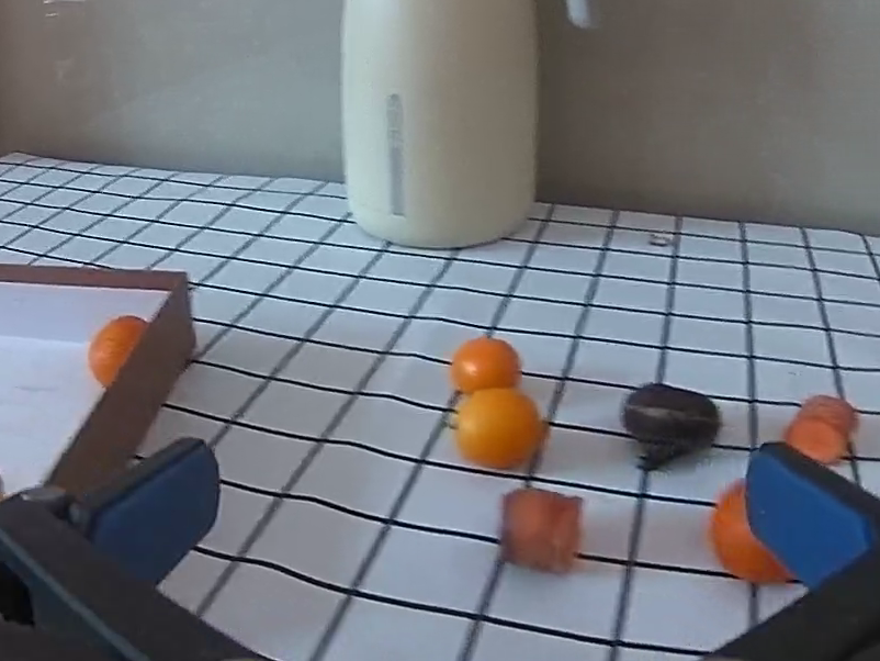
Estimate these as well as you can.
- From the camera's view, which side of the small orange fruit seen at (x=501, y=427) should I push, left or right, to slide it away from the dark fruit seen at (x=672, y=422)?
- Right
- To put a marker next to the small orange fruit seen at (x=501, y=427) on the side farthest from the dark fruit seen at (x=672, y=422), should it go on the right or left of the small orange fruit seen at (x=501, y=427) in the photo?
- Left
